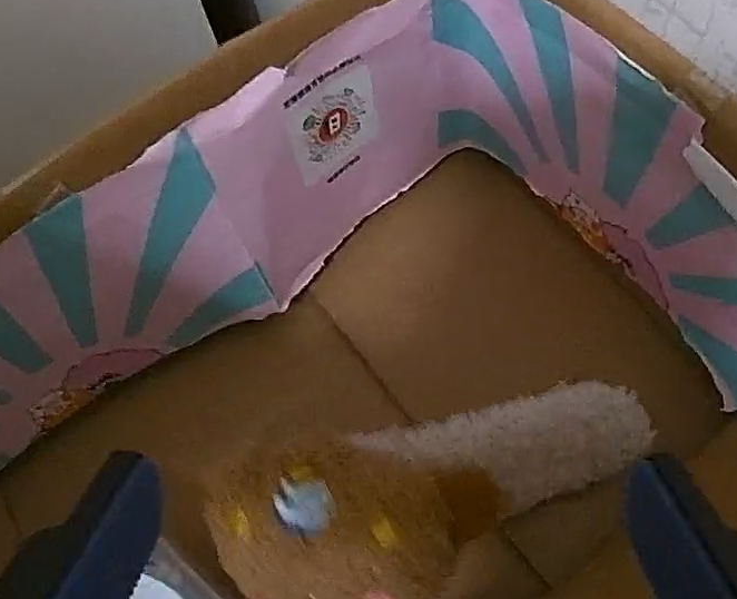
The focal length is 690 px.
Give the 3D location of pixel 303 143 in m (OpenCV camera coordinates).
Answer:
(-0.018, -0.044, 0.189)

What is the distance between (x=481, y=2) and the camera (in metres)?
0.176

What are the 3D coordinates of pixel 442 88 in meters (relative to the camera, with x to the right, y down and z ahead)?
(0.024, -0.067, 0.211)

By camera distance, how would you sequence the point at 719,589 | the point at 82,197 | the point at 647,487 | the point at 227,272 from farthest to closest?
the point at 227,272, the point at 82,197, the point at 647,487, the point at 719,589

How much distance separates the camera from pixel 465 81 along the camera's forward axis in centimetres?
20.6

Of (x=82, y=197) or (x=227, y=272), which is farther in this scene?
(x=227, y=272)

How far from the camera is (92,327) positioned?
19.0cm

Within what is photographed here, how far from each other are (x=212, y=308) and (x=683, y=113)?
147 mm

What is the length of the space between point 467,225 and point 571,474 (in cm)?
9.1

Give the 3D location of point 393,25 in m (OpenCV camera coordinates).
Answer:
(0.007, -0.075, 0.178)

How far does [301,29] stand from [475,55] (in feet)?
0.185

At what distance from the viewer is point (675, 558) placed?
84 millimetres

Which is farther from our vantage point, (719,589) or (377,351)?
(377,351)

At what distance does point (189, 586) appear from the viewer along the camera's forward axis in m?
0.188

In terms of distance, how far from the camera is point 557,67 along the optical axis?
0.174 metres

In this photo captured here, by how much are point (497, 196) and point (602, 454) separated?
0.096 metres

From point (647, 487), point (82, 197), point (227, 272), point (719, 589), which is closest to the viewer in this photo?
point (719, 589)

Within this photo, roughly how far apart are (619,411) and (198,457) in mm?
129

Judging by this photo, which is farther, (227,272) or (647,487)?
(227,272)

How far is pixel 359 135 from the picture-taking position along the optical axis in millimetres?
203

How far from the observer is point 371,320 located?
221mm

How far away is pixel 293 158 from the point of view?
0.624 ft
